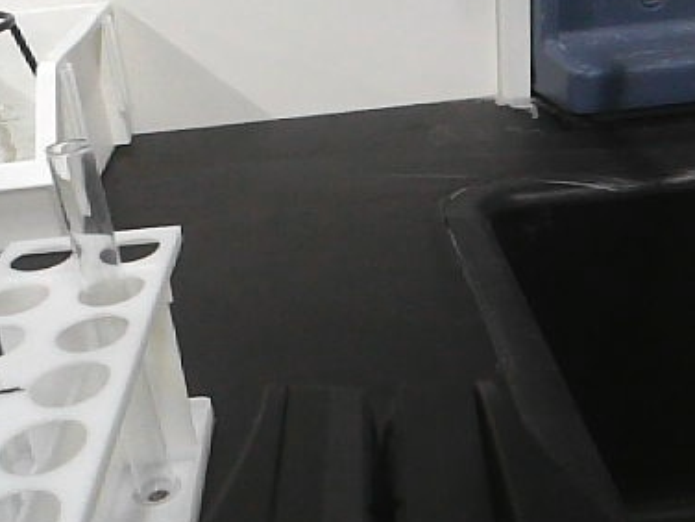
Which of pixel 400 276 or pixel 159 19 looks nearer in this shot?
pixel 400 276

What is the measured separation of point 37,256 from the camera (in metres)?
0.374

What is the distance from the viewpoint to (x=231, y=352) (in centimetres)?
46.3

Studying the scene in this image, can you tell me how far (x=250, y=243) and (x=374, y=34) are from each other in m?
0.262

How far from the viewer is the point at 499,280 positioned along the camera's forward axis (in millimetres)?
498

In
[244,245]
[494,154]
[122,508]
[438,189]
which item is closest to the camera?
[122,508]

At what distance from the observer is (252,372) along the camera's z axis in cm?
44.6

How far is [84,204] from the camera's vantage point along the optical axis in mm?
312

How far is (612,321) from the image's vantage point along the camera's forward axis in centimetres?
61.7

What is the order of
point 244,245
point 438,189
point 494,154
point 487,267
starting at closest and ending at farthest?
point 487,267 < point 244,245 < point 438,189 < point 494,154

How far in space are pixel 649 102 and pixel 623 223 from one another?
12.4 cm

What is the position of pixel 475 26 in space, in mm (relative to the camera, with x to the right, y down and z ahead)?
(106, -193, 744)

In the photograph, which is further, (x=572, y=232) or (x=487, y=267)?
(x=572, y=232)

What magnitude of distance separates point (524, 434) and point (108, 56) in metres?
0.673

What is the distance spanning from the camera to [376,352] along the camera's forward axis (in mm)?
449

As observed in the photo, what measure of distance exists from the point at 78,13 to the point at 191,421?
17.66 inches

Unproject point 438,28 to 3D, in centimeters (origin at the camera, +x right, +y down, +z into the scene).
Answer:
(7.5, -19.2, 74.4)

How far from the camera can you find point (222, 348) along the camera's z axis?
467 millimetres

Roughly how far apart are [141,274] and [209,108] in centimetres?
45.5

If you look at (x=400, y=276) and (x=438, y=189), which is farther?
(x=438, y=189)

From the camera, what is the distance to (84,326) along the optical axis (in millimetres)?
308

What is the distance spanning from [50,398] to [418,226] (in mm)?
324

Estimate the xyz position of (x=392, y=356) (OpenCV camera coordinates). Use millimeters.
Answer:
(22, 46, 446)
